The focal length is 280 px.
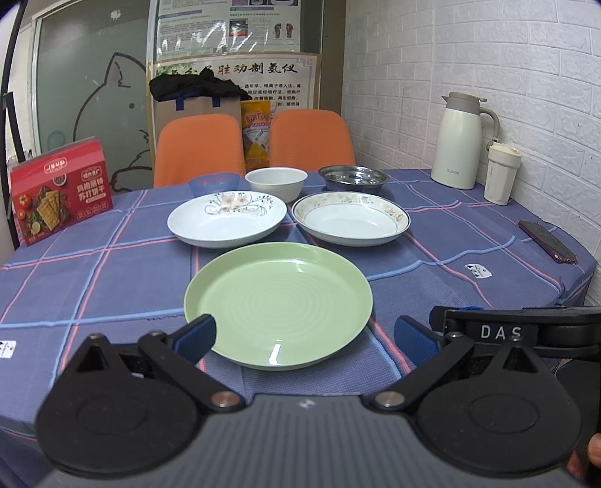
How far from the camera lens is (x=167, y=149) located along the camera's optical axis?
3.018 ft

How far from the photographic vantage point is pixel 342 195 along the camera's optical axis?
1.574 feet

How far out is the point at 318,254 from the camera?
0.33m

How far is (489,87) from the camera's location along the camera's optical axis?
56.2 cm

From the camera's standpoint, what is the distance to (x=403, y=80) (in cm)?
92.0

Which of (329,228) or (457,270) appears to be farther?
(329,228)

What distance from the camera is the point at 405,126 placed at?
3.218ft

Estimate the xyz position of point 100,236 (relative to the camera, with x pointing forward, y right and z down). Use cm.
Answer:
(38.4, -36.1, -2.3)

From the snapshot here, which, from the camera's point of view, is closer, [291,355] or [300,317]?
[291,355]

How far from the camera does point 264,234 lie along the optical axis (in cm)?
35.1

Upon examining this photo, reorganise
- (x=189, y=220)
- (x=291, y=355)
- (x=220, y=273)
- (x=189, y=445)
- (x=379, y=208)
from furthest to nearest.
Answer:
(x=379, y=208)
(x=189, y=220)
(x=220, y=273)
(x=291, y=355)
(x=189, y=445)

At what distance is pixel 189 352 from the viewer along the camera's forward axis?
10.3cm

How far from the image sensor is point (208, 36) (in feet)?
3.52

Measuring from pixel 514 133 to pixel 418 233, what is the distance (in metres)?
0.47

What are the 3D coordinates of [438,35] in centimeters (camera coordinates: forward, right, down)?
(66.3, 43.7, -72.5)

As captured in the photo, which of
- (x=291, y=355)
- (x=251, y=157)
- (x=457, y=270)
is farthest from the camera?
(x=251, y=157)

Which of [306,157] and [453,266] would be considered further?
[306,157]

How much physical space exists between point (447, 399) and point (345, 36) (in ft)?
5.67

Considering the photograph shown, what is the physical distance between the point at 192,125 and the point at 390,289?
0.97 metres

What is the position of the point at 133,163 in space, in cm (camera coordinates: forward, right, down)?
(132.0, -101.1, -49.7)

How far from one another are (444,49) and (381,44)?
1.393 feet

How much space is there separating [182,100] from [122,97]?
46.4 cm

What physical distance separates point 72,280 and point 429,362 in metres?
0.41
